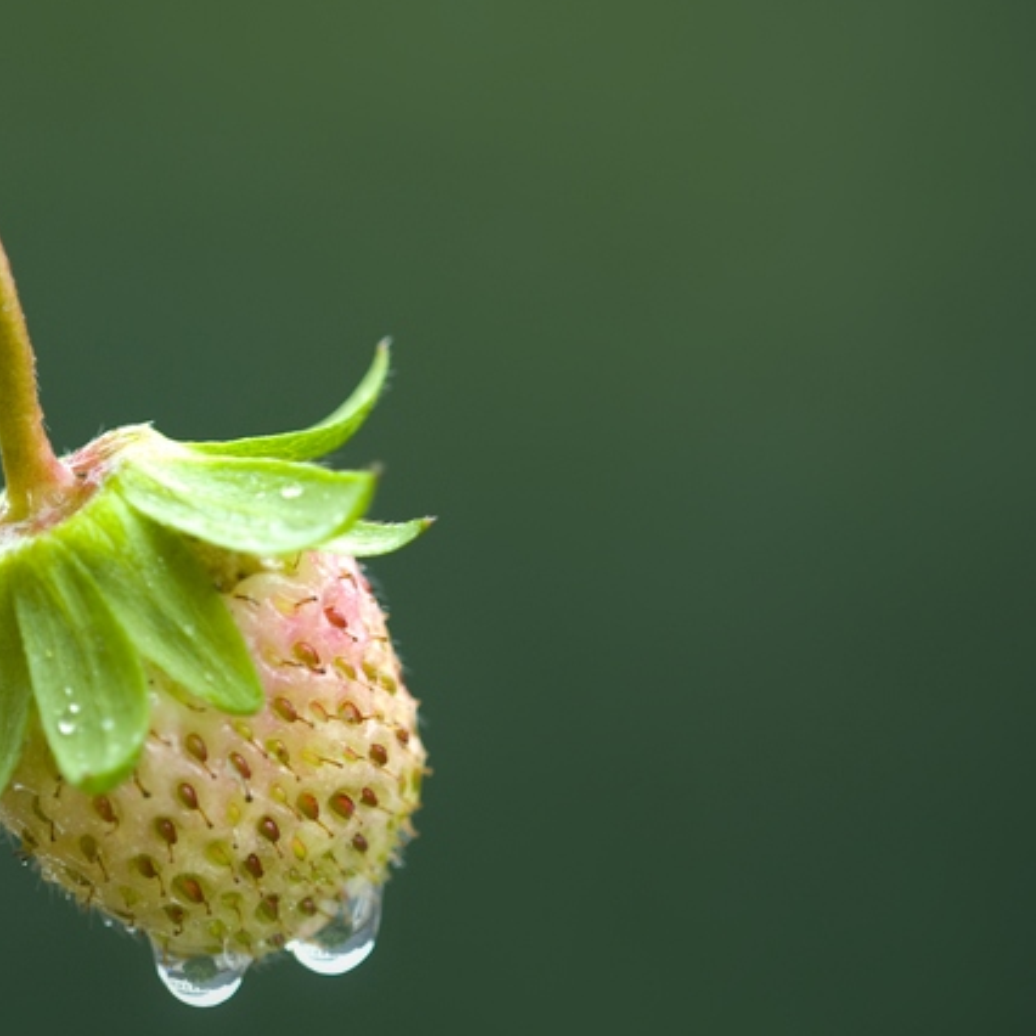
The 3D distance between the green calyx at (113,604) and the unripe strawberry at (178,696) comes to 0.6 cm.
